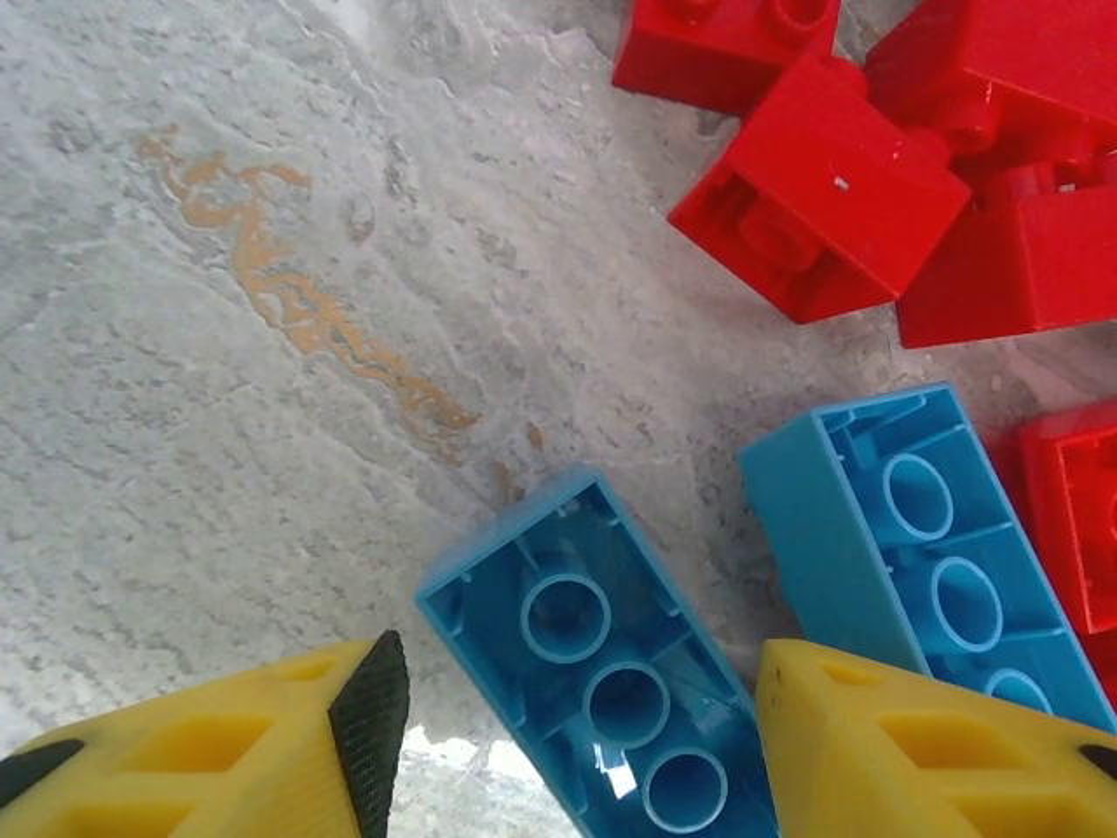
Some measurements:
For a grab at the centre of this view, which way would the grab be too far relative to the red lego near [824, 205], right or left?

left

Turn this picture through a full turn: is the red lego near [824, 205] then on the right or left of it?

right

